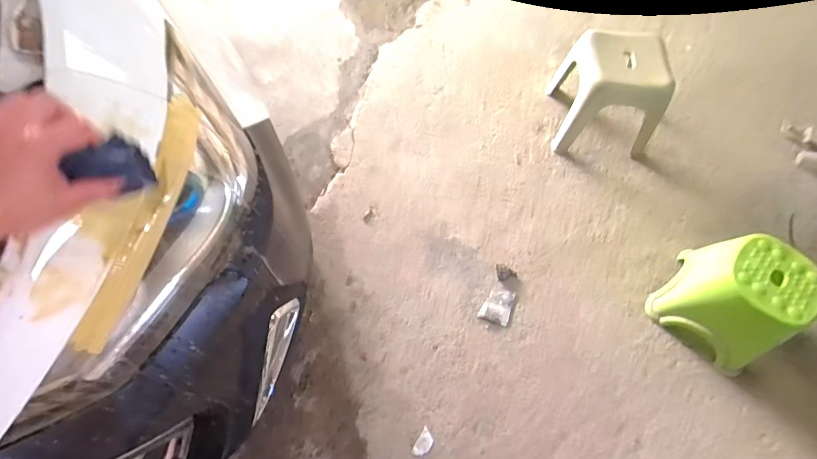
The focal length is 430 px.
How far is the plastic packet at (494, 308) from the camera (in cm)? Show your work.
Edges: (502, 286), (489, 322)
Actual span: about 11.6 cm
Span in pixels = sqrt((502 - 489)^2 + (322 - 286)^2) = 38 px
Depth = focal length * actual span / span in pixels = 430 * 11.6 / 38 = 131.3 cm
